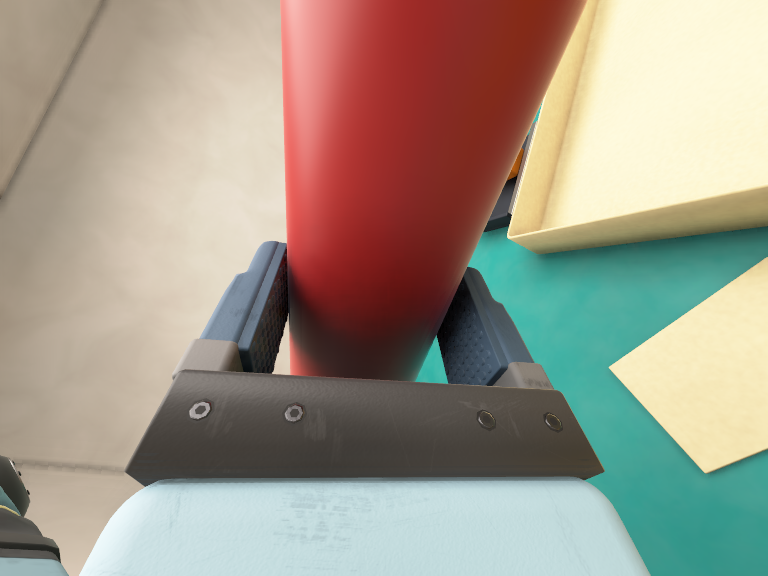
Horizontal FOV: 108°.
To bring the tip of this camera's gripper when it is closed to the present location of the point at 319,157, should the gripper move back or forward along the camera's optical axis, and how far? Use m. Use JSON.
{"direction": "back", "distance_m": 0.062}

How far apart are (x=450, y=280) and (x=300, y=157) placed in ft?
0.19

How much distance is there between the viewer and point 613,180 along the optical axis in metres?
0.35

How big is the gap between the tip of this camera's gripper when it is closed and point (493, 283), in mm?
412

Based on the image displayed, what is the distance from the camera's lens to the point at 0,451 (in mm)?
1641

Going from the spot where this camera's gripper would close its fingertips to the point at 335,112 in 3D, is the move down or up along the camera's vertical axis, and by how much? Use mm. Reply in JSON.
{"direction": "up", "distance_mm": 38}

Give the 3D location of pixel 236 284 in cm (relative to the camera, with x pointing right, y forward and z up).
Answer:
(-4.7, 9.0, 0.1)

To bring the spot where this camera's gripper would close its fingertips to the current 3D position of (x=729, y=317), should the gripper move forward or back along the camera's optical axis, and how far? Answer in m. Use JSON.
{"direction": "forward", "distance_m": 0.098}

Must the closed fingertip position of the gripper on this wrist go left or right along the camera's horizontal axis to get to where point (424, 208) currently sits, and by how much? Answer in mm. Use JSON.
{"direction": "right", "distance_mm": 16}

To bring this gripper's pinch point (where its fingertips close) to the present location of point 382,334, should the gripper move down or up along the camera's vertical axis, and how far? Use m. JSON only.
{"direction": "down", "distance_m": 0.017}

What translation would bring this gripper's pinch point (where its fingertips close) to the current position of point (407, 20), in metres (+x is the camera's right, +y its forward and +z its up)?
(0.010, -0.082, 0.047)

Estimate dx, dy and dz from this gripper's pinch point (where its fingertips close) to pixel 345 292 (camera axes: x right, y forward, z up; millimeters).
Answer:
(-6, -42, -2)

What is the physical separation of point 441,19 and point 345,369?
0.10 m

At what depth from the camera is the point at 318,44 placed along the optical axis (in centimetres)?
5.7

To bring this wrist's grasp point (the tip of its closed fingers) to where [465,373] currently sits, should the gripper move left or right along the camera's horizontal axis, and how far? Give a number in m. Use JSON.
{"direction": "right", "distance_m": 0.038}

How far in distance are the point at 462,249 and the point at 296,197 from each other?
0.173 feet

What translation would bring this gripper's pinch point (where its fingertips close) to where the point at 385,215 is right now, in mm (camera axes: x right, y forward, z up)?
(7, -60, 18)

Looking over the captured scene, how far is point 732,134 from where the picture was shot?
26.6 cm

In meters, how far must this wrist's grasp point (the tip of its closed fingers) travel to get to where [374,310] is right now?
0.04

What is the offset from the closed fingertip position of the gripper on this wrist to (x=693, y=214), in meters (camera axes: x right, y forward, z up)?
(0.272, 0.108, 0.063)
